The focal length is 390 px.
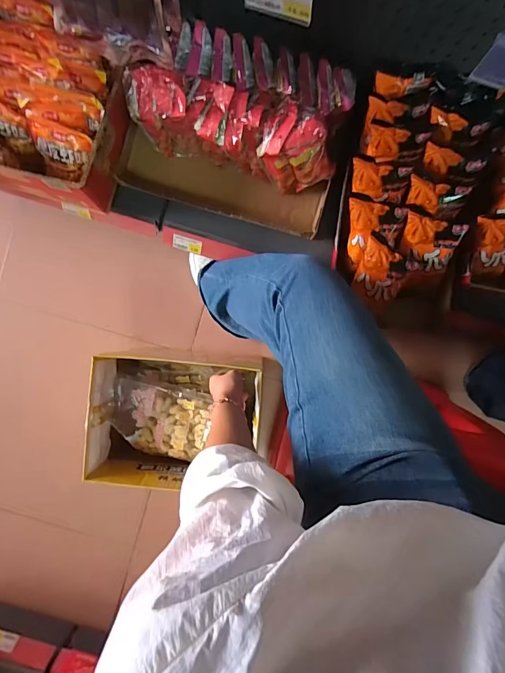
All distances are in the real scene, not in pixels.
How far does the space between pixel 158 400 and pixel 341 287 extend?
0.418m

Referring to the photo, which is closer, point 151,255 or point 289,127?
point 289,127

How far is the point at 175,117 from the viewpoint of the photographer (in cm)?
64.0

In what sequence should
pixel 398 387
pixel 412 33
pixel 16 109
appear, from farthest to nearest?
pixel 16 109 → pixel 412 33 → pixel 398 387

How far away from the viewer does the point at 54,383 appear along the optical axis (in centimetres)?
96.5

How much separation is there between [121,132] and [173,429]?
1.807ft

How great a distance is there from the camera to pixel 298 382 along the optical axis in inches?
17.86

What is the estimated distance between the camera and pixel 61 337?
0.943 meters

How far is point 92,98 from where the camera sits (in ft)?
2.002

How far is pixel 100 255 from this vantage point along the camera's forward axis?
0.924 m

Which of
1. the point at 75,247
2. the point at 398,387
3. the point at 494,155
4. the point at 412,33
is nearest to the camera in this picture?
the point at 398,387

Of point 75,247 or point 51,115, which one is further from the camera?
point 75,247

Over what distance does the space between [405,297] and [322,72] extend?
0.409 metres

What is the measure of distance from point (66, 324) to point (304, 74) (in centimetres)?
73.5

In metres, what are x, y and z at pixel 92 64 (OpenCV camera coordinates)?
(-0.258, -0.437, 0.622)

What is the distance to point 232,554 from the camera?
0.760ft

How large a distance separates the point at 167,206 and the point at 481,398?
790 mm

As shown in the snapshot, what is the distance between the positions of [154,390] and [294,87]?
57.7 cm

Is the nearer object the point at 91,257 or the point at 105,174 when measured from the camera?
the point at 105,174

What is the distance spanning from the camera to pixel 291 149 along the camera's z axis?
0.655 meters

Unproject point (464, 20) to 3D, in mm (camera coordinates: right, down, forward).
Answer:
(288, -428, 523)

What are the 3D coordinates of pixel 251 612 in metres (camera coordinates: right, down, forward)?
(-0.001, 0.123, 0.172)

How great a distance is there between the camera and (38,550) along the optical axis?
3.297 feet
